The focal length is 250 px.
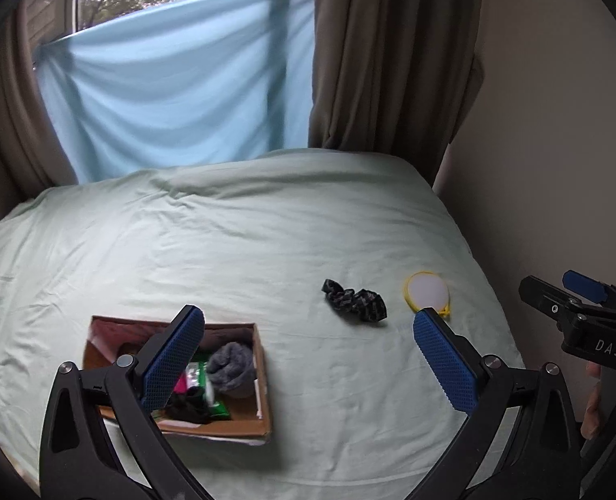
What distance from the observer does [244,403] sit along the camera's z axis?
345mm

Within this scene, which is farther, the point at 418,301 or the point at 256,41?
the point at 256,41

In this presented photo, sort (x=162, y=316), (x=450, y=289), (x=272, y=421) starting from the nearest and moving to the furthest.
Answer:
(x=272, y=421) → (x=162, y=316) → (x=450, y=289)

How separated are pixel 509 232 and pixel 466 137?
0.369 metres

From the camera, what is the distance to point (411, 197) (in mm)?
695

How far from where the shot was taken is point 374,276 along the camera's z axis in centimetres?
52.7

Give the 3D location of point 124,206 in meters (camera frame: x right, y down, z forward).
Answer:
(-0.580, -0.131, 0.624)

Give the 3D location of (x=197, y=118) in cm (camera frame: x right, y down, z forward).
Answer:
(-41.1, -48.4, 76.6)

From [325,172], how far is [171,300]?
534 mm

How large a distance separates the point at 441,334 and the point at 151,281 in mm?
557

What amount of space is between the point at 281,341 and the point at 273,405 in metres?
0.120

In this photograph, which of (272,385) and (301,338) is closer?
(272,385)

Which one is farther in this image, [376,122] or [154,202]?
[376,122]

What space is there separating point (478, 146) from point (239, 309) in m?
0.856

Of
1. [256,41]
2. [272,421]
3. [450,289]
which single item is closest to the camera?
[272,421]

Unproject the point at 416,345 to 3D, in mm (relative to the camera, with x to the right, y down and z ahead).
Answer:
(206, 185, 421)

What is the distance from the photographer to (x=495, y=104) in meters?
0.510

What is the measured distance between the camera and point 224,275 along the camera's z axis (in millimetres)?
504

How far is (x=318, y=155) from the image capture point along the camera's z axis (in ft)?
2.505

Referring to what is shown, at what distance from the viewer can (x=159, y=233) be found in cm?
56.5

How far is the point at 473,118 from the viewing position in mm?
623

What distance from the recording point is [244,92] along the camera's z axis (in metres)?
0.741

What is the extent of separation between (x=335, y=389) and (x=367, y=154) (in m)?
0.718
